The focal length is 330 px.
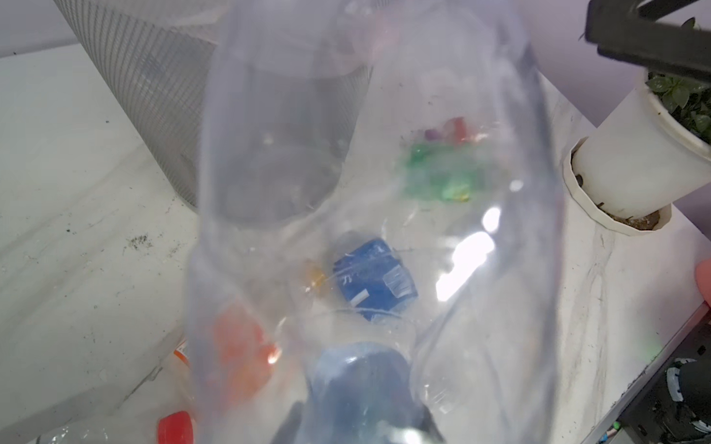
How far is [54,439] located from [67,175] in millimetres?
261

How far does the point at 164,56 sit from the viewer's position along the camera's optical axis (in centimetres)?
19.5

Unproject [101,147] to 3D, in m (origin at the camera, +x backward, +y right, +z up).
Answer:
(-0.393, -0.298, 0.080)

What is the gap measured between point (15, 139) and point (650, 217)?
32.75 inches

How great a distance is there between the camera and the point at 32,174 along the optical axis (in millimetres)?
363

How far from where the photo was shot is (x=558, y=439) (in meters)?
0.321

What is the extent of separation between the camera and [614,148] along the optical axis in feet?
1.414

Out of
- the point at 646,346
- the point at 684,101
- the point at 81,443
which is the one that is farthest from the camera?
the point at 646,346

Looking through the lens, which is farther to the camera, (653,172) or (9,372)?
(653,172)

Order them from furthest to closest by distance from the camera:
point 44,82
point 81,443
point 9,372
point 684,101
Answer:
1. point 44,82
2. point 684,101
3. point 9,372
4. point 81,443

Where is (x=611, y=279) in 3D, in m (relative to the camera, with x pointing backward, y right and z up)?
(-0.426, 0.338, -0.072)

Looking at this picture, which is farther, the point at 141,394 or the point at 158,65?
the point at 141,394

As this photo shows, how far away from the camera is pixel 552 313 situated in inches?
15.20

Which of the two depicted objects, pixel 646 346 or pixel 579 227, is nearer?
pixel 646 346

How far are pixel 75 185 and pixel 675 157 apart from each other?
2.214ft

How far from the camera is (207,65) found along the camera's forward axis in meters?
0.197

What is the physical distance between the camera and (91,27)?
192 millimetres

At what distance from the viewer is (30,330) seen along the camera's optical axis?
0.293m

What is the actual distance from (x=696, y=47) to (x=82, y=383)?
0.434 metres

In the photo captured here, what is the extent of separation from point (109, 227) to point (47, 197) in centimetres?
7.4

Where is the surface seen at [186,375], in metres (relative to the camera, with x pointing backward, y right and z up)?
(-0.296, -0.154, -0.132)

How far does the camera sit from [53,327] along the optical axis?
0.297 metres

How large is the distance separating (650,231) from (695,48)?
451 mm
